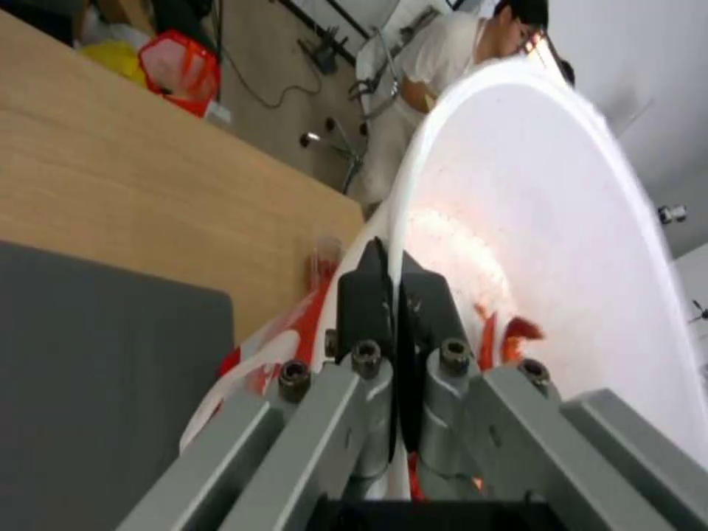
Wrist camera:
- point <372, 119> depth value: 80.0 inches
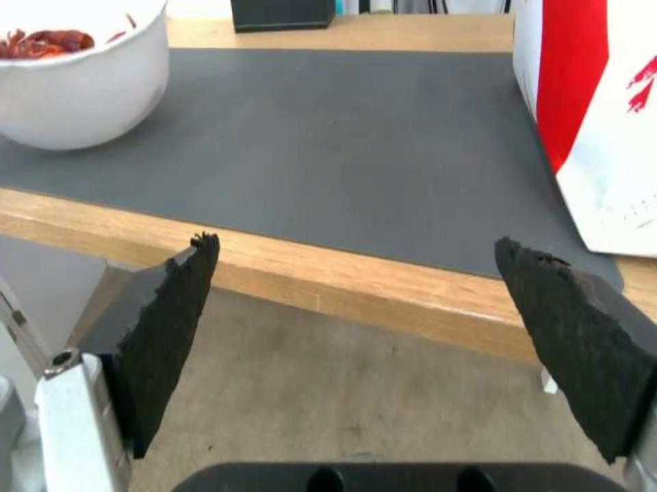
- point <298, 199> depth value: 9.6 inches
